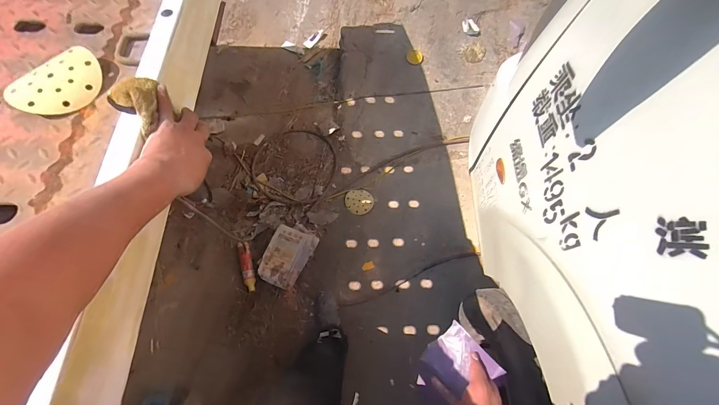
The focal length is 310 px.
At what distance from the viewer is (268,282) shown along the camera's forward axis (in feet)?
4.54

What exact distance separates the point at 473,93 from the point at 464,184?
577 mm

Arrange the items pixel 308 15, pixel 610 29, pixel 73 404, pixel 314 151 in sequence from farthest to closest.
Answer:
pixel 308 15 → pixel 314 151 → pixel 610 29 → pixel 73 404

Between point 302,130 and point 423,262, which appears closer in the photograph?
point 423,262

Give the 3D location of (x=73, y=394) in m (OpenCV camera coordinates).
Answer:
(-0.317, 0.213, 0.339)

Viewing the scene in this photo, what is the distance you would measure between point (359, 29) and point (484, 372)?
6.016ft

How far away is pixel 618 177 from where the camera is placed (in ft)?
1.54

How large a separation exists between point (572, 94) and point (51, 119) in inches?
36.37

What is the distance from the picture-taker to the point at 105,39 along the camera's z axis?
0.60m

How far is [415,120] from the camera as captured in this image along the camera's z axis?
5.599 ft

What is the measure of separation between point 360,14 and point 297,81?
547 mm

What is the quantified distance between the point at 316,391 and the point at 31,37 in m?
0.92

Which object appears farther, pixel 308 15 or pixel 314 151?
pixel 308 15

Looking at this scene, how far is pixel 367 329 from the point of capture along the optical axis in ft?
4.39

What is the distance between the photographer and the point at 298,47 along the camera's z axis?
189.5 cm

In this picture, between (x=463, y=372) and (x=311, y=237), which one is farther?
(x=311, y=237)

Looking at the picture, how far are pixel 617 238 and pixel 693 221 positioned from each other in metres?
0.10

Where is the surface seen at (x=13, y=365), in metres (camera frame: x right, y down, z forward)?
(-0.234, 0.110, 0.206)

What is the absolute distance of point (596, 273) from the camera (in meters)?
0.50

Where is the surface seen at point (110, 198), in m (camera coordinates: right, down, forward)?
(-0.269, -0.004, 0.331)

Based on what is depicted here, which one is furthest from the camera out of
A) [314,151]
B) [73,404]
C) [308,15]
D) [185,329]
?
[308,15]

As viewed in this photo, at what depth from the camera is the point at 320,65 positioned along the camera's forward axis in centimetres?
184.8

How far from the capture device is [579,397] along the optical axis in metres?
0.51
